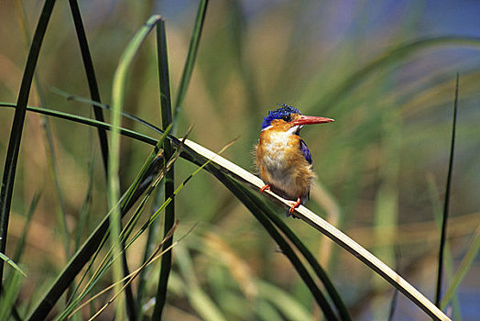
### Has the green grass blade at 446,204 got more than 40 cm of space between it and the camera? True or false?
true

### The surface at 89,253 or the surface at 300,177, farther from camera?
the surface at 300,177

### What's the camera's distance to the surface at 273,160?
67.6 cm

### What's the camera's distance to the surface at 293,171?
67.4 cm

